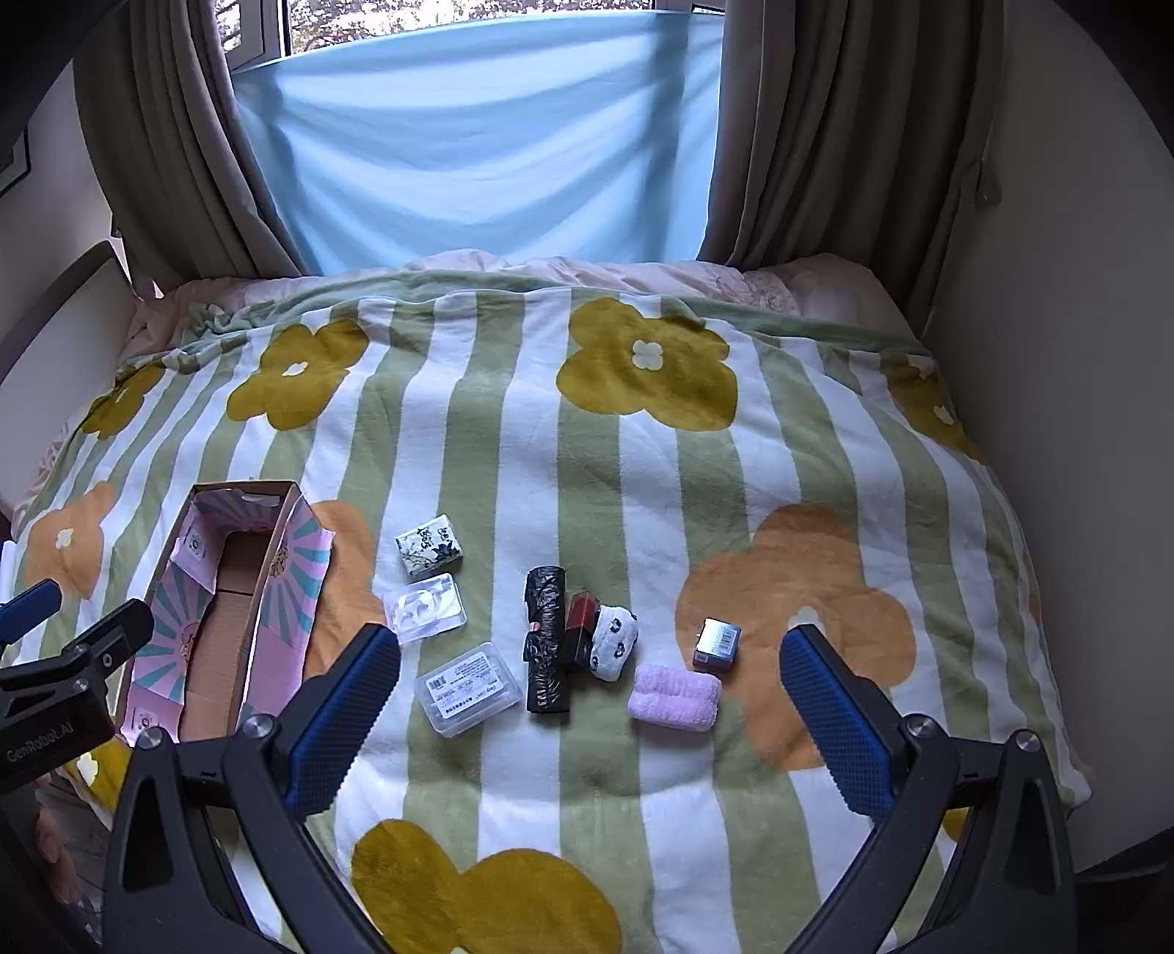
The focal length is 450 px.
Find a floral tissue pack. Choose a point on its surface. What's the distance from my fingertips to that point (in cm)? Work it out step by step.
Where the fingertips would meet: at (586, 610), depth ≈ 12.9 cm
Floral tissue pack: at (431, 544), depth ≈ 44.5 cm
Ahead = object depth − fingertip depth = 44.5 − 12.9 = 31.6 cm
Right of the fingertips ≈ -15.7 cm
Down from the fingertips ≈ 2.4 cm
Straight-line distance = √(ahead² + right² + down²) = √(31.6² + (-15.7)² + 2.4²) = 35.4 cm
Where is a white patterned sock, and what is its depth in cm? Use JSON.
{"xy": [613, 641], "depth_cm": 37.4}
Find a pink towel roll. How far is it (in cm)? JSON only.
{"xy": [676, 696], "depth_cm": 35.0}
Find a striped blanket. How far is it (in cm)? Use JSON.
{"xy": [588, 456], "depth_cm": 49.0}
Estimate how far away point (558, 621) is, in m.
0.383
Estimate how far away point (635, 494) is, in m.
0.469
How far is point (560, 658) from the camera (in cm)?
36.6
